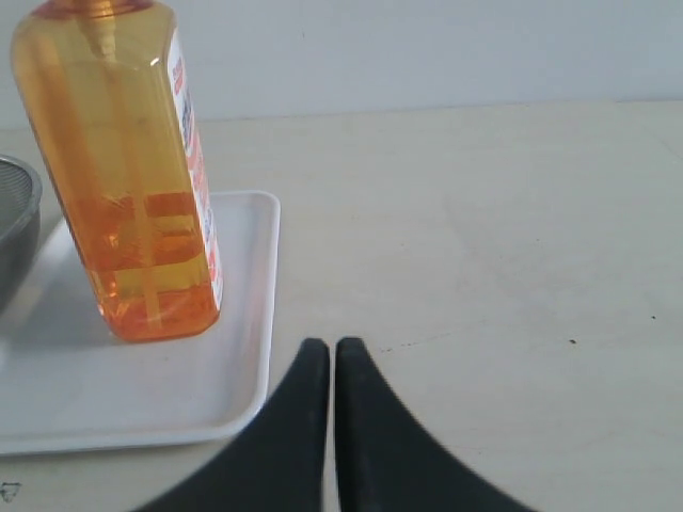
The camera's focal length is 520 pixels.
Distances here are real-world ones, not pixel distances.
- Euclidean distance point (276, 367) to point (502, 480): 14.7cm.
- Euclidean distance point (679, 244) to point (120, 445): 42.9cm.
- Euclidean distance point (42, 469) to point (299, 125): 46.5cm.
